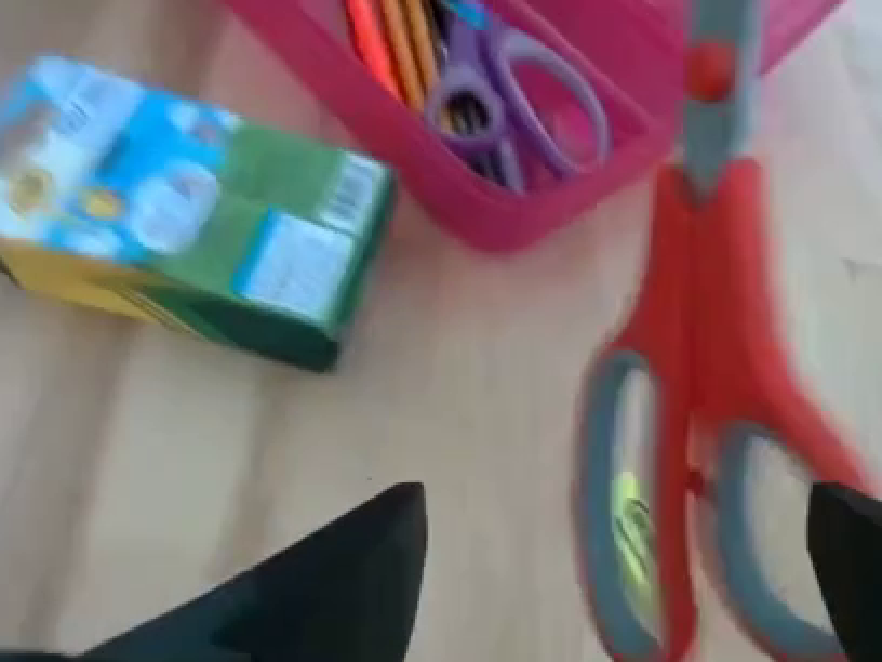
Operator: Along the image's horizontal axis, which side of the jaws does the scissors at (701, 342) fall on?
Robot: right
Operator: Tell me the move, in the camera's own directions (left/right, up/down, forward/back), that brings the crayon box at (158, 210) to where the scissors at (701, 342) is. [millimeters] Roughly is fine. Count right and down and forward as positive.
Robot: [143, 45, -85]
